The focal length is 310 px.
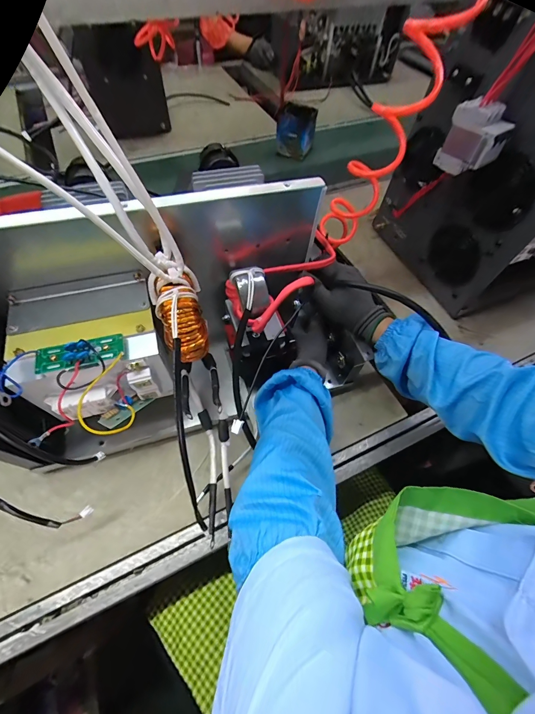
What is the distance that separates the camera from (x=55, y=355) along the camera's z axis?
0.34 metres

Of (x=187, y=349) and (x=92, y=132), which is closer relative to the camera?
(x=92, y=132)

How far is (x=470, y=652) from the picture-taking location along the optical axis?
144mm

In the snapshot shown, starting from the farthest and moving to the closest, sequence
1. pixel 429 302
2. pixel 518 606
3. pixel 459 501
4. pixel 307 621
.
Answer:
pixel 429 302, pixel 459 501, pixel 307 621, pixel 518 606

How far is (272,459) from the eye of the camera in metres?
0.32

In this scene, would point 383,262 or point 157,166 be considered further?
point 157,166

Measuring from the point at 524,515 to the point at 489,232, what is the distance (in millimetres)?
468

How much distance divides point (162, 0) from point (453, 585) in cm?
79.9

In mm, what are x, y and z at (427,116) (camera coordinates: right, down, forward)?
(261, -392, 504)

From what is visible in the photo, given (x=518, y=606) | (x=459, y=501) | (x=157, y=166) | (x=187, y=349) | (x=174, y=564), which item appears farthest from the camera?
(x=157, y=166)

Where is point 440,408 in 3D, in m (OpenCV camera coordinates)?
(0.215, 0.065, 0.385)

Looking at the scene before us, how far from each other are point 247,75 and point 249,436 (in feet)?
5.60

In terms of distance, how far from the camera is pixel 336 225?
0.67m

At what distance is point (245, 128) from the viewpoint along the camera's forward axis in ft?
3.85

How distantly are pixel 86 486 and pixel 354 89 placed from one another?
5.048 ft

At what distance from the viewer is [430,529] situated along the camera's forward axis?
0.828 feet

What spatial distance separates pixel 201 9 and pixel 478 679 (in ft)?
2.67

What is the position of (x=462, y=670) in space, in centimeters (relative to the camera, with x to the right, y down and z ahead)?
(8.5, 13.6, 13.4)

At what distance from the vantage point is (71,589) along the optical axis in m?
0.39

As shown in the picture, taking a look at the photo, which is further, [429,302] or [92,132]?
[429,302]

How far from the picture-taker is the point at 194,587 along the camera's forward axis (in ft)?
1.59

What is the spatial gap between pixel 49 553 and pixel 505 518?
50.8 cm

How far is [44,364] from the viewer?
33.3cm
